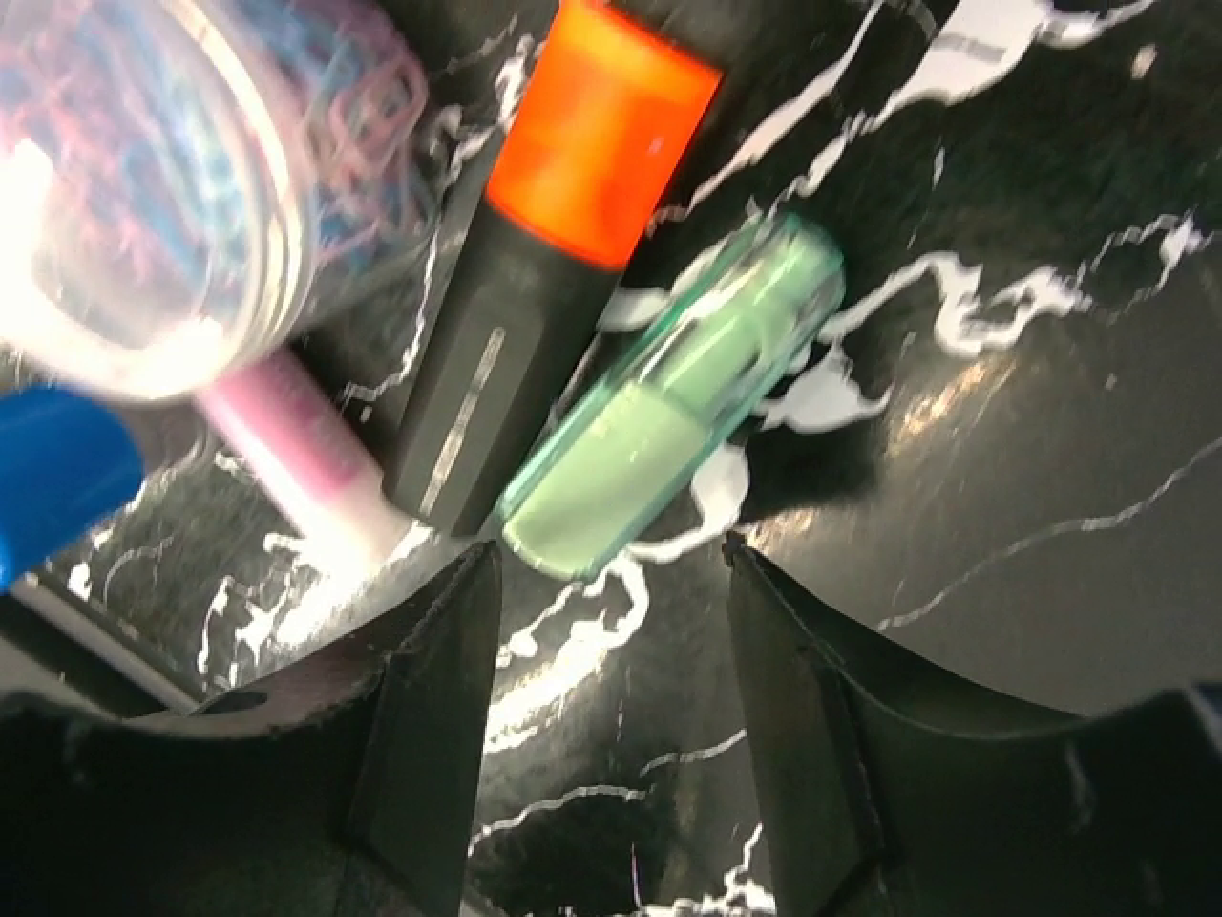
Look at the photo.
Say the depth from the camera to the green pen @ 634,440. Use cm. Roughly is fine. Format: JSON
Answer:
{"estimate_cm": 14}
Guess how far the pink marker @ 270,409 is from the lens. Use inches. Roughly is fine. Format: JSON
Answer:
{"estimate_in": 6}
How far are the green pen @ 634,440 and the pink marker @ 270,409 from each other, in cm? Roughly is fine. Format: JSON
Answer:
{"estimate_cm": 7}
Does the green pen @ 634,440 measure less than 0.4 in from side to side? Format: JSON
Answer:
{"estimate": false}
